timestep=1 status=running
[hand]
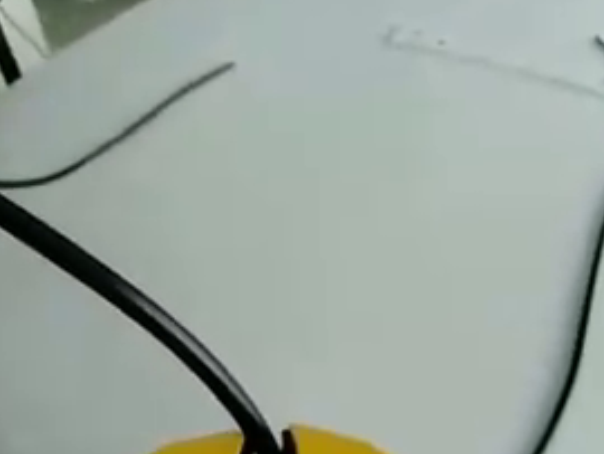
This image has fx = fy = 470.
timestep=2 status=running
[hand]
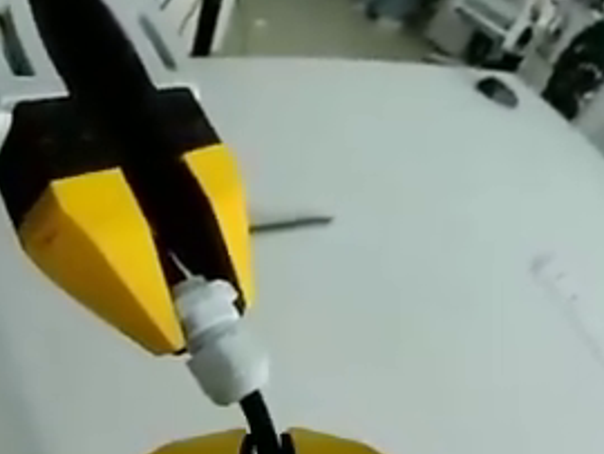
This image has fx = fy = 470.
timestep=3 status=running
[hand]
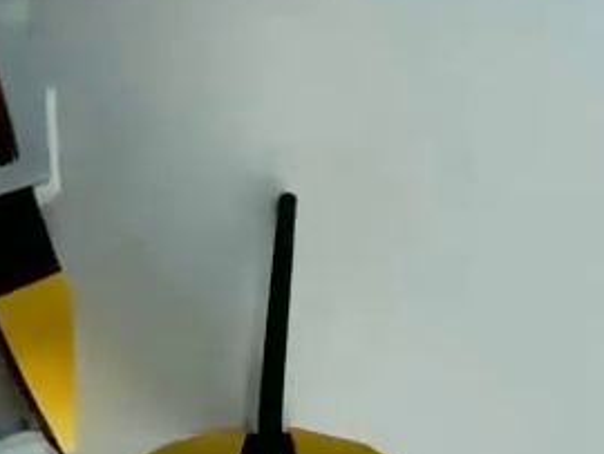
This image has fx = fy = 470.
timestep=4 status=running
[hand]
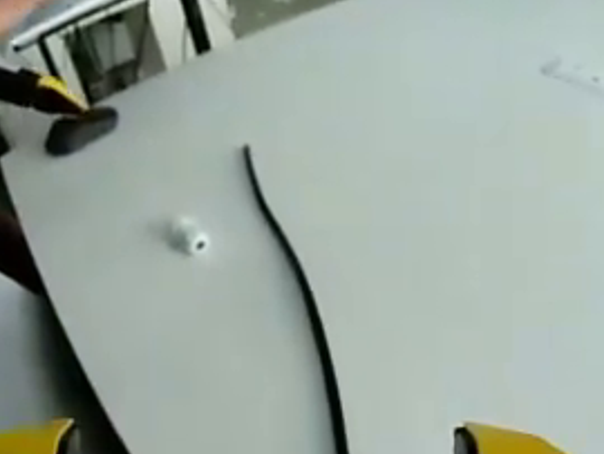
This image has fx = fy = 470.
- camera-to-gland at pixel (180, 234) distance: 36 cm
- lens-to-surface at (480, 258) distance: 31 cm
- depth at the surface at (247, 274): 33 cm
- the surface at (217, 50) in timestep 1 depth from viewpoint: 53 cm
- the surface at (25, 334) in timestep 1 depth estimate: 27 cm
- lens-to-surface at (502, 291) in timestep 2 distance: 47 cm
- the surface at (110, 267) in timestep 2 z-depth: 10 cm
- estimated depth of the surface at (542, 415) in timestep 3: 14 cm
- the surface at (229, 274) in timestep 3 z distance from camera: 15 cm
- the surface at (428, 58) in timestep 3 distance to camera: 22 cm
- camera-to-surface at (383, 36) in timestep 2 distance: 311 cm
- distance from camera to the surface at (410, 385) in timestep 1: 24 cm
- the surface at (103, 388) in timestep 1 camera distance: 25 cm
